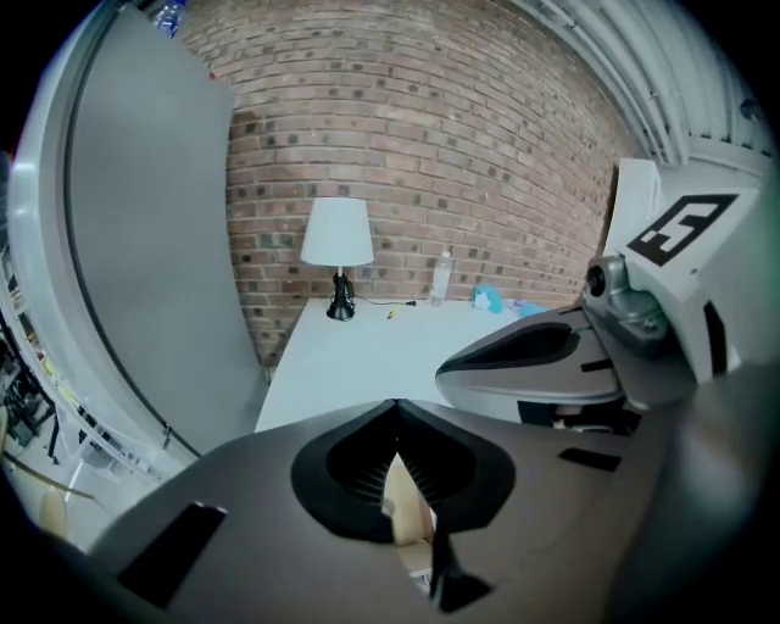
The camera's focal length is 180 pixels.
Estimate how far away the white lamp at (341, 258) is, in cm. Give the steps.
True size ≈ 19.4 cm
Opposite edges: (301, 256), (372, 260)
Size in the image = √((372 − 301)² + (260 − 256)²) = 71 px
Distance = focal length × true size / size in the image = 180 × 19.4 / 71 = 49.2 cm
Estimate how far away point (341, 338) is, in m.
0.51
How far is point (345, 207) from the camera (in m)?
0.44
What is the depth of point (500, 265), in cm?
80.8
